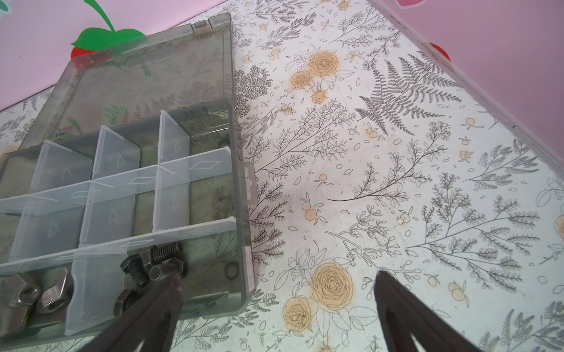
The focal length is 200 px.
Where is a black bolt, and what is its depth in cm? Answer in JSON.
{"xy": [132, 265], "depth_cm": 20.4}
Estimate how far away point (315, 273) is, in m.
0.196
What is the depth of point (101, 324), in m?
0.174
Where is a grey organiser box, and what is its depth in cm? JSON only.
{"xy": [120, 186], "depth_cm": 22.0}
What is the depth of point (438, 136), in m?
0.224
